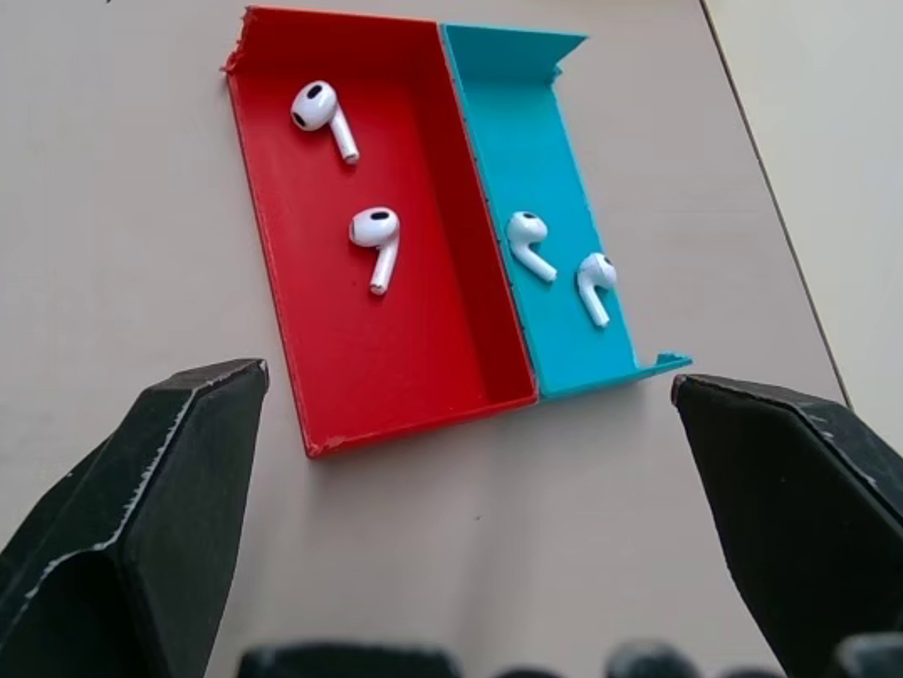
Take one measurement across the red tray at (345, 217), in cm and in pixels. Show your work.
Actual span: about 7.9 cm
Opposite edges: (263, 237), (478, 185)
Apparent span = sqrt((478 - 263)^2 + (237 - 185)^2) = 221 px
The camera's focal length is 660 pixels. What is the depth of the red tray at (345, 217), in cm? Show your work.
Distance = focal length * actual span / apparent span = 660 * 7.9 / 221 = 23.6 cm
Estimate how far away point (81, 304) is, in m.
0.20
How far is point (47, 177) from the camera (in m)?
0.20
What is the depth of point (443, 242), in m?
0.26
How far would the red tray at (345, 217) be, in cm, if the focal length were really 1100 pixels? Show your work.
Distance = focal length * actual span / apparent span = 1100 * 7.9 / 221 = 39.3 cm
